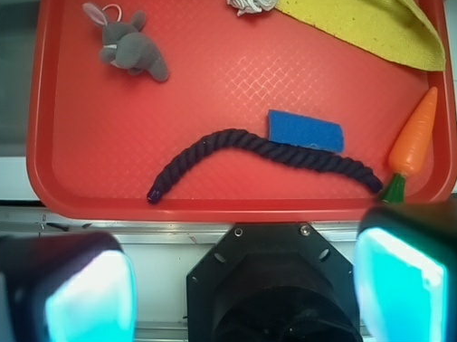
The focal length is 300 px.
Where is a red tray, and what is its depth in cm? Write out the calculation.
Location: (54, 71)
Opposite edges: (33, 71), (450, 71)
Size in the image = 450 − 33 = 417 px
Physical size ≈ 41.4 cm
Distance from the camera = focal length × physical size ÷ size in the image = 300 × 41.4 ÷ 417 = 29.8 cm
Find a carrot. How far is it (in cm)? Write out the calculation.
Location: (414, 142)
Opposite edges: (397, 138), (427, 153)
Size in the image = √((427 − 397)² + (153 − 138)²) = 34 px
Physical size ≈ 3.1 cm
Distance from the camera = focal length × physical size ÷ size in the image = 300 × 3.1 ÷ 34 = 27.4 cm
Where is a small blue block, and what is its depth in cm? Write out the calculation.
Location: (306, 130)
Opposite edges: (268, 125), (344, 138)
Size in the image = √((344 − 268)² + (138 − 125)²) = 77 px
Physical size ≈ 7.1 cm
Distance from the camera = focal length × physical size ÷ size in the image = 300 × 7.1 ÷ 77 = 27.7 cm
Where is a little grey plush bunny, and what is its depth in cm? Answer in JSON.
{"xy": [128, 46], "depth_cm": 25.3}
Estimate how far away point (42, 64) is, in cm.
28.3
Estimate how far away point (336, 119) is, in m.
0.294
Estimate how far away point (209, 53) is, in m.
0.297
